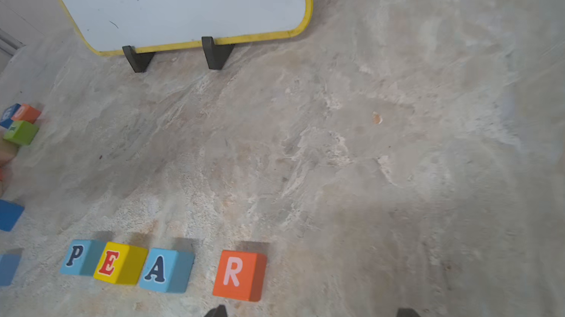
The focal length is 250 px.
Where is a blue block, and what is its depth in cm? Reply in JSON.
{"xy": [166, 270], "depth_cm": 19.5}
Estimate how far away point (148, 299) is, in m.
0.21
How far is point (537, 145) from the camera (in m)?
0.16
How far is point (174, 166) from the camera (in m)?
0.26
